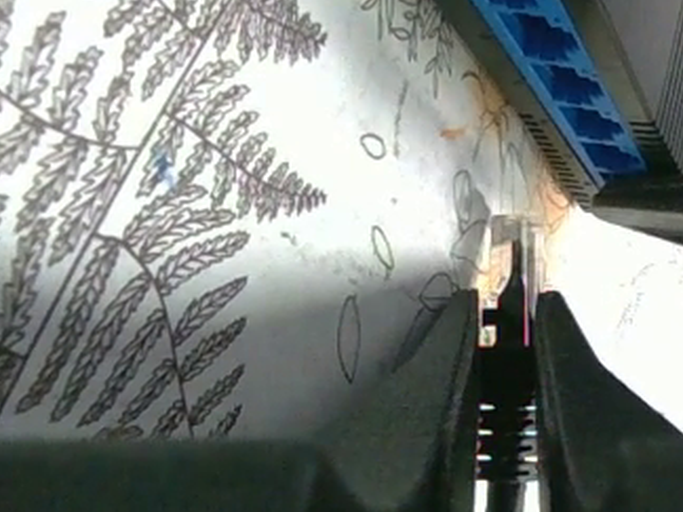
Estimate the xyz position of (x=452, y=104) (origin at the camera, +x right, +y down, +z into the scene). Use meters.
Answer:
(0.017, -0.023, 0.138)

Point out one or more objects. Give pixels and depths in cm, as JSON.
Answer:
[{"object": "plug", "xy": [506, 397], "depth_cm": 13.3}]

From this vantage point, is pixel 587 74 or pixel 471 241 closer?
pixel 587 74

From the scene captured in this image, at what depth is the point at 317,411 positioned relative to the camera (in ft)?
0.402

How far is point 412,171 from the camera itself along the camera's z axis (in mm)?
131

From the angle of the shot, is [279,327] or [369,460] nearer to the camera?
[369,460]

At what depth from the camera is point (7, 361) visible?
8.2 cm

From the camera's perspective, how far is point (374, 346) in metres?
0.132

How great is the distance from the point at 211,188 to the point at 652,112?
0.073 metres

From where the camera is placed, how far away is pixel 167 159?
92 mm

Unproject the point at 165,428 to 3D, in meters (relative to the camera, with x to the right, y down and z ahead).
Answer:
(-0.017, 0.017, 0.100)

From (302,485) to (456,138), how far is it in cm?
11.1

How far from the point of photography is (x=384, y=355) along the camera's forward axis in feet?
0.442

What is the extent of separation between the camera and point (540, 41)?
0.403 ft

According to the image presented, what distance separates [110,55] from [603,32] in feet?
0.207

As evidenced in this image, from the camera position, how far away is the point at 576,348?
0.111m

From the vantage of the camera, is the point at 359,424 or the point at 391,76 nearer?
the point at 359,424

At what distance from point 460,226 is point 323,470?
0.373 ft
